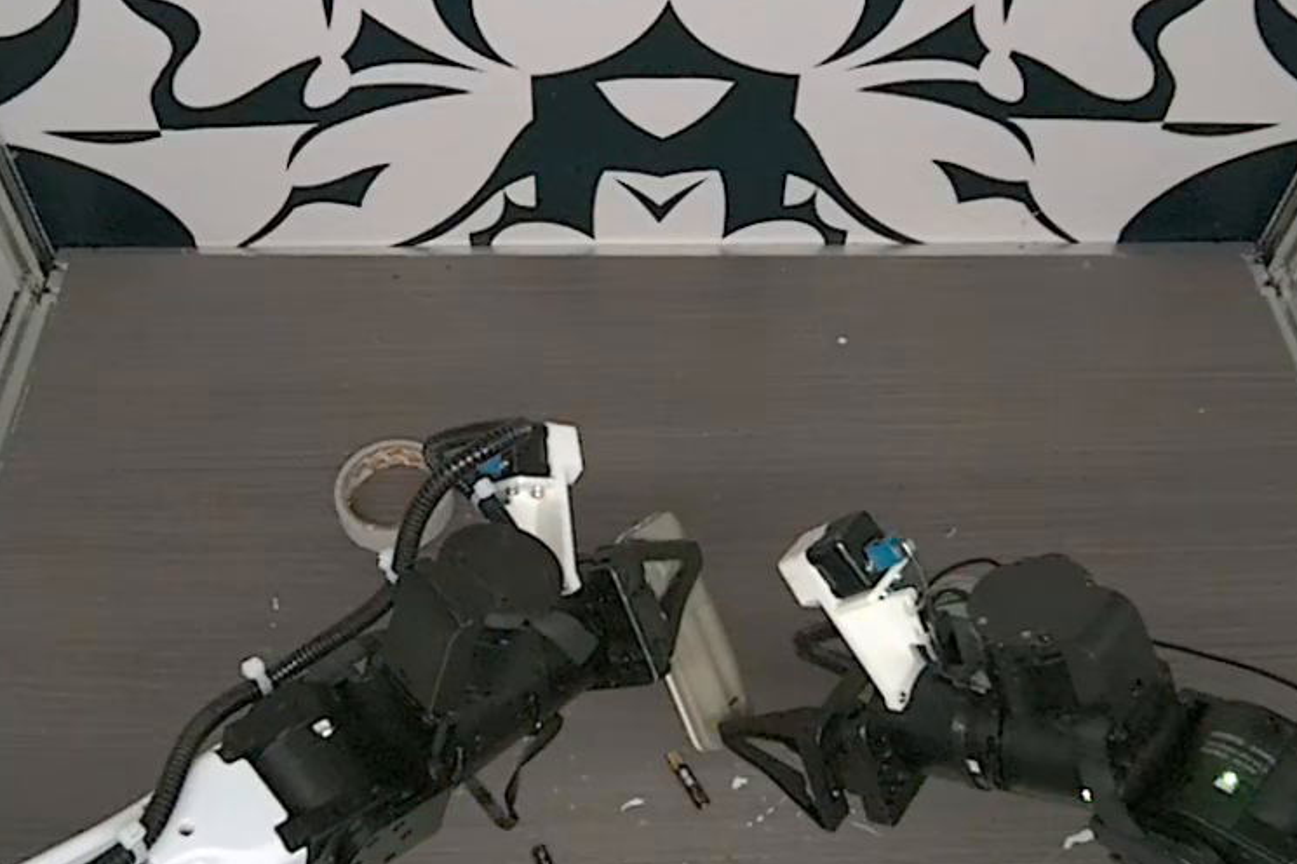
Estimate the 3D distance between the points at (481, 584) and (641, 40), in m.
0.67
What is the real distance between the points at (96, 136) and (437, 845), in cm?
81.9
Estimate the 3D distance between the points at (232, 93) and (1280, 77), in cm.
90.5
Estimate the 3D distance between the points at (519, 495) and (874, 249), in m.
0.69
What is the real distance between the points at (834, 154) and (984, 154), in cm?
13.6
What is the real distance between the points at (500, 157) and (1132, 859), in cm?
81.8
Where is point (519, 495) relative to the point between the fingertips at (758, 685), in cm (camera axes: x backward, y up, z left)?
6.0, 11.1, 13.0
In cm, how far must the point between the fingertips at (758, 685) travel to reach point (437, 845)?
22.3
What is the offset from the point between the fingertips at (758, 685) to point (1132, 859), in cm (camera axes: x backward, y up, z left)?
18.3, -3.2, -13.7
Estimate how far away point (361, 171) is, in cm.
120.8
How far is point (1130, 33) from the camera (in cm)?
110.6
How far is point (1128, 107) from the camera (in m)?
1.15
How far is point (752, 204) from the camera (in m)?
1.23
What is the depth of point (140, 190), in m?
1.21
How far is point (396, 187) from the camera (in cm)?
121.1
